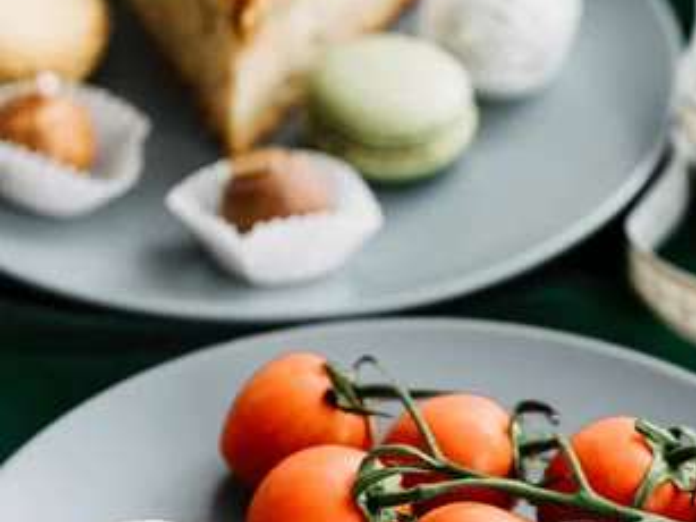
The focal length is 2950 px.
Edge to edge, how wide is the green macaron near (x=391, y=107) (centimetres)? Roughly 4 centimetres.
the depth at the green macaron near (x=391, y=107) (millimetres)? It's 822 millimetres away.
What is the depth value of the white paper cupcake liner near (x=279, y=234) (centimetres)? About 78 centimetres.
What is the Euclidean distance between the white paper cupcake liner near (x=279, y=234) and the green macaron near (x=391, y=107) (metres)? Straight line: 0.07 metres.
